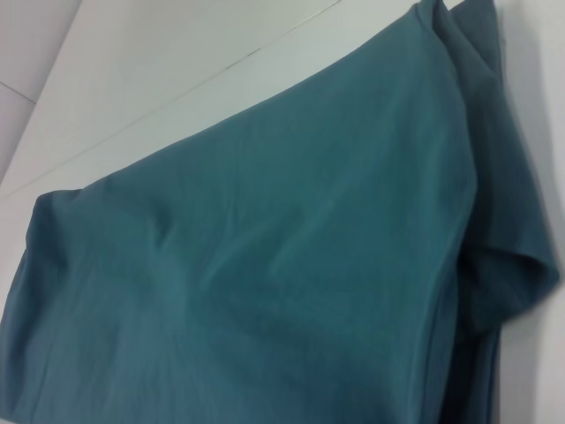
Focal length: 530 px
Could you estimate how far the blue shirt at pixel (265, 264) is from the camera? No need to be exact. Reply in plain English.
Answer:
It's about 31 centimetres away.
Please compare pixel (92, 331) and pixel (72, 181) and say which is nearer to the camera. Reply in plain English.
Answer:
That's pixel (92, 331).
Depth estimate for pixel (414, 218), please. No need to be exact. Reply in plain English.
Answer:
About 25 centimetres from the camera.
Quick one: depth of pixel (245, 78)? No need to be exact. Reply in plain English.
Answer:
About 44 centimetres.
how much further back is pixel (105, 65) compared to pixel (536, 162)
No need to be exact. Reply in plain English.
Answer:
I'd say 53 centimetres.
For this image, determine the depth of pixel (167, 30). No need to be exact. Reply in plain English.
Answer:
64 centimetres from the camera.
